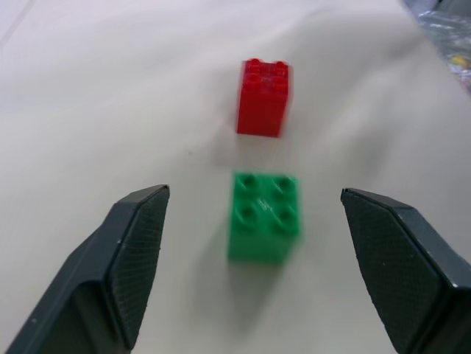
What's the physical length of the red cube?
(A) 5 centimeters (B) 16 centimeters (C) 31 centimeters (D) 9 centimeters
(A) 5 centimeters
7 centimeters wide hole, the red cube pass or not
(A) No (B) Yes
(B) Yes
Camera-to-red cube range?
(A) 18 centimeters (B) 8 centimeters
(A) 18 centimeters
